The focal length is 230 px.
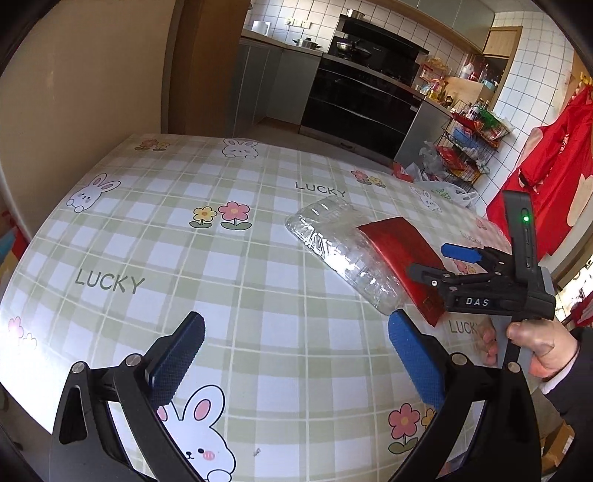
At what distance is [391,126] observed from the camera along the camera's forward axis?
166.8cm

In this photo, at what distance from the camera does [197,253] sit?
23.4 centimetres

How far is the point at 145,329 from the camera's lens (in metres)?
0.163

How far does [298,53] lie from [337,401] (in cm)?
206.1

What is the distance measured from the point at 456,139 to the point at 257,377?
1.729 metres

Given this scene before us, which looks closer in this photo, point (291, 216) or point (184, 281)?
point (184, 281)

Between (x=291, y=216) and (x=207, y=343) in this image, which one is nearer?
(x=207, y=343)

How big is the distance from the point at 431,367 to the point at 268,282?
0.187m

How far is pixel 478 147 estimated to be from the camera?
1.071 m

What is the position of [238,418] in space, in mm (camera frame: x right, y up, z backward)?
(-44, -136, -138)

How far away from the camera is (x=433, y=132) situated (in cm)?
154.3

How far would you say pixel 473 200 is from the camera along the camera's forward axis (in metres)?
1.197

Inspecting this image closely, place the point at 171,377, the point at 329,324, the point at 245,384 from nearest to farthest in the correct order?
the point at 171,377 → the point at 245,384 → the point at 329,324

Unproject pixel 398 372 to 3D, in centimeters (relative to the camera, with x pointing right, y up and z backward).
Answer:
(10.8, -13.1, -19.4)

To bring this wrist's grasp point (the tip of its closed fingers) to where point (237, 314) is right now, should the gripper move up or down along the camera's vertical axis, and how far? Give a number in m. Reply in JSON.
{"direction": "down", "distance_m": 0.029}

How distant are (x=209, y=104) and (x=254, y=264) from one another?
2.293 feet

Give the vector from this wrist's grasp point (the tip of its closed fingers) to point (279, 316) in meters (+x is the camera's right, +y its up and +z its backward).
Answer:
(-0.015, -0.032, -0.081)

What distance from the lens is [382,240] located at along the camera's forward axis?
0.262 meters

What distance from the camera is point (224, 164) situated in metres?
0.367

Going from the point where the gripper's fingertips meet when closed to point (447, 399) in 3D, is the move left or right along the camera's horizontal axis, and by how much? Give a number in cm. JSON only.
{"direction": "right", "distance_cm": 4.7}

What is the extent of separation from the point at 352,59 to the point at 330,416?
2225 millimetres

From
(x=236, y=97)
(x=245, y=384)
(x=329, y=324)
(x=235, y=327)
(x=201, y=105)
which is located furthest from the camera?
(x=236, y=97)

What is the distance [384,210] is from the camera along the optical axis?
39.7cm

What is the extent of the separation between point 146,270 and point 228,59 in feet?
2.620

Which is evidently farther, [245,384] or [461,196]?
[461,196]

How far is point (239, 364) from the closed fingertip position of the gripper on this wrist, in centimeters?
8.9

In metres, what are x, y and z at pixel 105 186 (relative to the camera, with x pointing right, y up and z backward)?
(-0.303, 0.096, -0.263)
